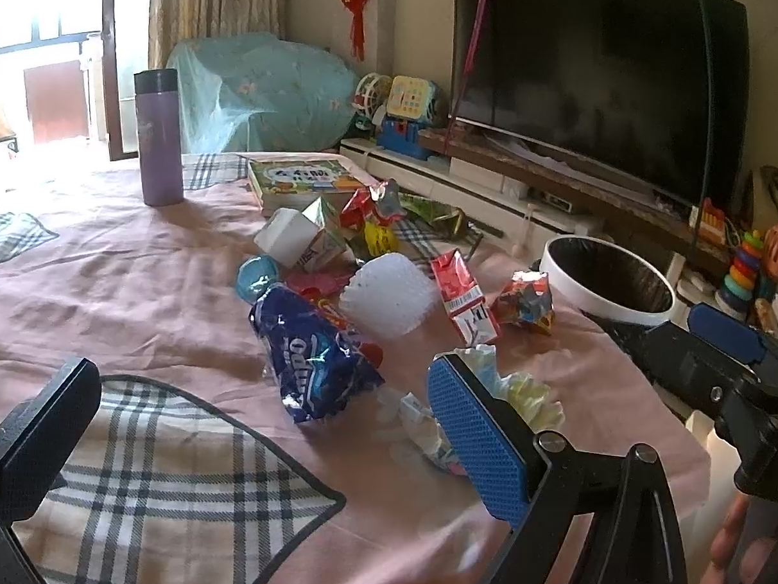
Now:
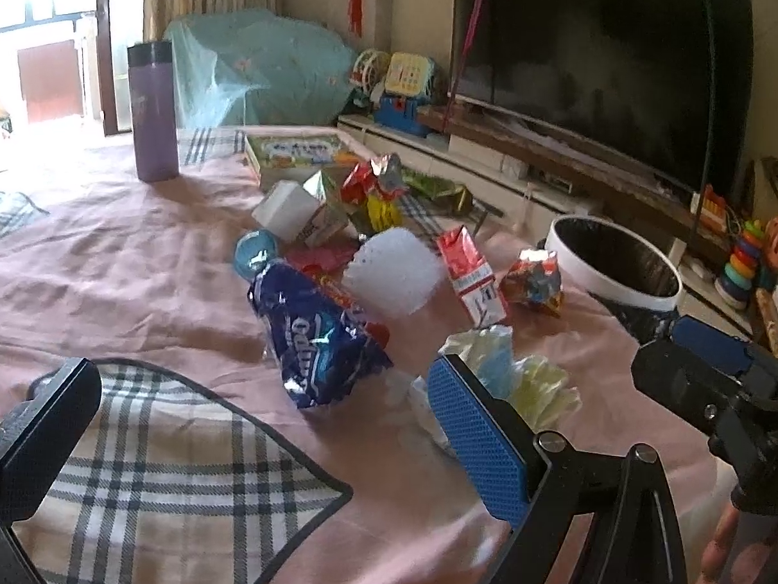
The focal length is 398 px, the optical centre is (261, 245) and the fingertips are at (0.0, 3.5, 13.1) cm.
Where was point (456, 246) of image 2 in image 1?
[449, 269]
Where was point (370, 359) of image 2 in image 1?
[362, 377]
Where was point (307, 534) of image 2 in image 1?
[303, 538]
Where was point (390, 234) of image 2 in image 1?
[385, 259]
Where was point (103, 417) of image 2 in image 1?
[112, 429]
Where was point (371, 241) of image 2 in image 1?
[367, 266]
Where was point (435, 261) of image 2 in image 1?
[428, 285]
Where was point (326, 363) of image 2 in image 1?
[321, 381]
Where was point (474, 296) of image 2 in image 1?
[465, 317]
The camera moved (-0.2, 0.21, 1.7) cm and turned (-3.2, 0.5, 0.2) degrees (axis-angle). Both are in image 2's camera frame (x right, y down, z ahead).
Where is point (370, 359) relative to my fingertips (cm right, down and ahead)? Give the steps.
Match in image 1: (362, 377)
Lens distortion: small
Without the rotation = (362, 377) rotated by (3.2, -0.5, -0.2) degrees = (357, 352)
Shift in x = 357 - 370 = -13 px
Pixels from centre = 357 - 261 = 96 px
Depth = (focal length × move right - pixels from centre × move ahead) / shift = (398 × (-0.2) - 96 × 1.7) / (-13) = (-79.6 - 163.2) / (-13) = -242.8 / (-13) = 18.7 cm
Right of the camera ≈ 5.4 cm
Down from the camera ≈ 5.6 cm
From the fingertips = (right, down, depth) - fingertips = (5.4, 5.6, 18.7) - (0.0, 3.5, 13.1) = (5.4, 2.1, 5.6) cm
If I closed now, would that point be between the fingertips? no
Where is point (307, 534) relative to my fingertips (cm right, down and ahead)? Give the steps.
Match in image 1: (303, 538)
Lens distortion: too large to triangulate
Depth ≈ 15.0 cm
Right of the camera ≈ 2.2 cm
Down from the camera ≈ 13.6 cm
From the fingertips = (right, down, depth) - fingertips = (2.2, 13.6, 15.0) - (0.0, 3.5, 13.1) = (2.2, 10.1, 1.9) cm
If I closed now, would that point be between the fingertips? no
